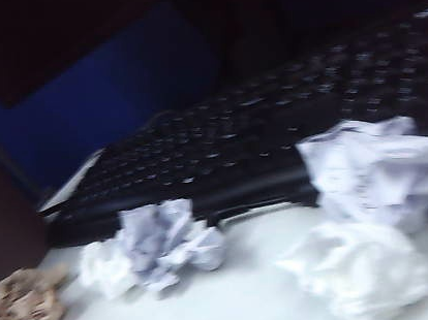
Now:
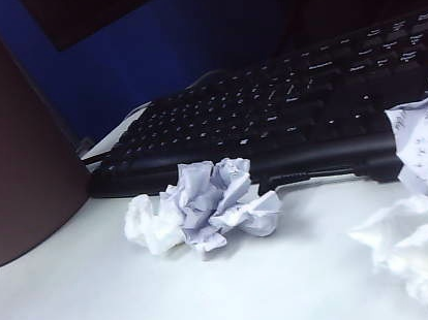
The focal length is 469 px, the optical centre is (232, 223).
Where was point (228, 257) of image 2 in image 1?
[181, 294]
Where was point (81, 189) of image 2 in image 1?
[40, 241]
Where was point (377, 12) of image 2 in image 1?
[302, 46]
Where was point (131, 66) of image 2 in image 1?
[83, 114]
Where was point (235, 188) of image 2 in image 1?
[178, 228]
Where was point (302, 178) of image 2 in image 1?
[243, 210]
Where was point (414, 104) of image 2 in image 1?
[324, 136]
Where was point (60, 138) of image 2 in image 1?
[15, 194]
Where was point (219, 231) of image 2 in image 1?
[169, 270]
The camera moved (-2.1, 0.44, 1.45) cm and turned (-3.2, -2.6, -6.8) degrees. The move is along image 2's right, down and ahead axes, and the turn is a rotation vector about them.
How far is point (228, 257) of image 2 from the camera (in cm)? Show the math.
Same point in image 1: (181, 294)
Lens distortion: small
With the camera's turn undone = (181, 294) rotated by (3.2, 2.6, 6.8) degrees = (196, 262)
Shift in x = 196 - 228 = -32 px
Pixels from centre = 196 - 232 = -36 px
Depth = (focal length * move right - pixels from centre * move ahead) / shift = (469 * (-2.1) - (-36) * 1.45) / (-32) = (-984.9 - (-52.2)) / (-32) = -932.7 / (-32) = 29.1 cm
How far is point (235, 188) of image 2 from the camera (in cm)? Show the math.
Same point in image 1: (178, 228)
Lens distortion: small
With the camera's turn undone = (178, 228) rotated by (3.2, 2.6, 6.8) degrees = (201, 197)
Shift in x = 201 - 235 = -34 px
Pixels from centre = 201 - 232 = -31 px
Depth = (focal length * move right - pixels from centre * move ahead) / shift = (469 * (-2.1) - (-31) * 1.45) / (-34) = (-984.9 - (-44.95)) / (-34) = -939.95 / (-34) = 27.6 cm
